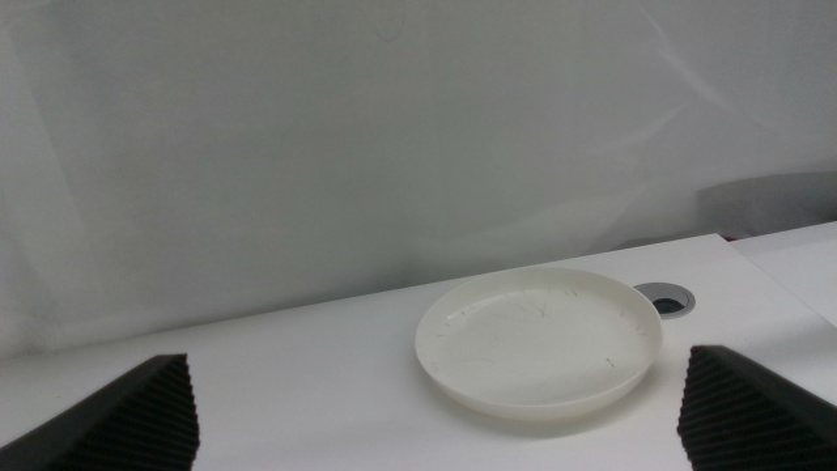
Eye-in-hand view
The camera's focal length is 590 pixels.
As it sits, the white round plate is 2.2 centimetres tall.
